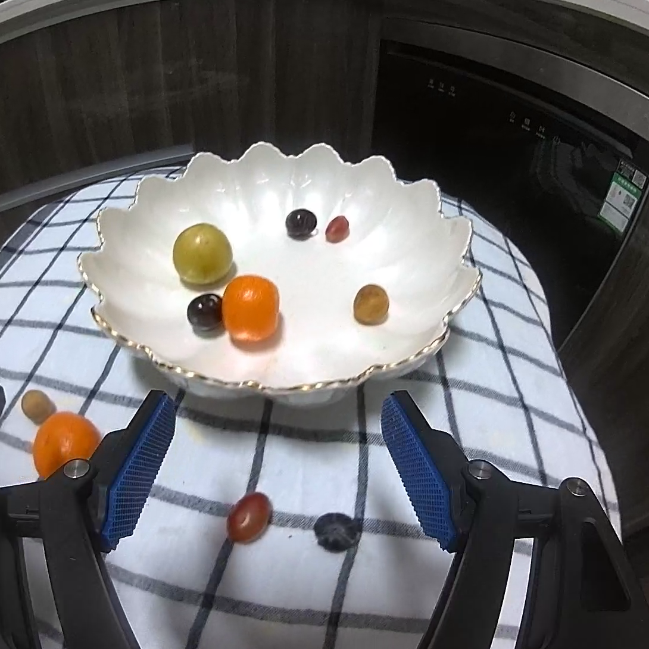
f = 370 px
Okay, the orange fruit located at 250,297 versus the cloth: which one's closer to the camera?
the cloth
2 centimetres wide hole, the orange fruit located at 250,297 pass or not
no
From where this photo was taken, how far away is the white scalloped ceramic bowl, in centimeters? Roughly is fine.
roughly 30 centimetres
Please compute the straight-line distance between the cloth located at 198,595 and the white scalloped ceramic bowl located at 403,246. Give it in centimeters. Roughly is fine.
roughly 29 centimetres
